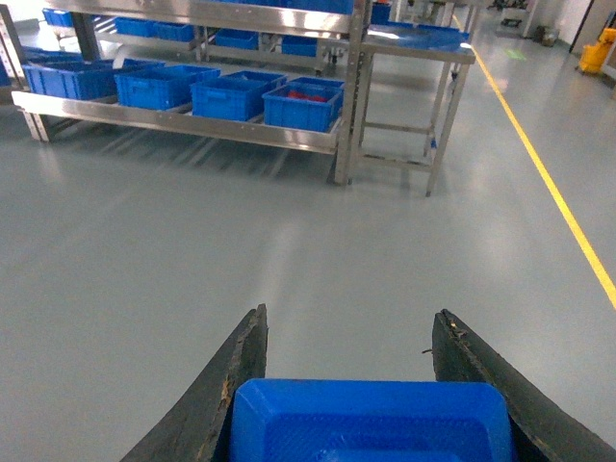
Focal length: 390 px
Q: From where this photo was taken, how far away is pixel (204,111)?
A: 211.5cm.
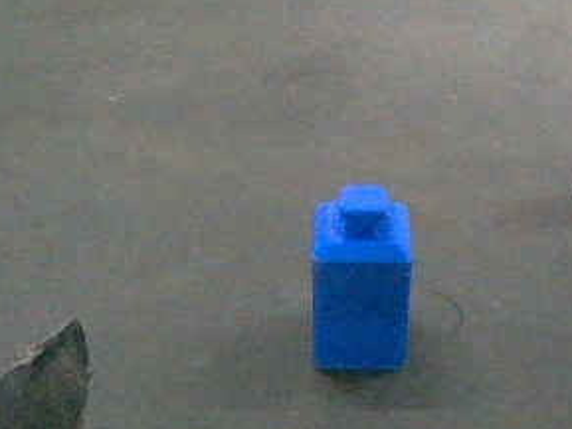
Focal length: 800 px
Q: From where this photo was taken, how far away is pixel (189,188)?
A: 55.0cm.
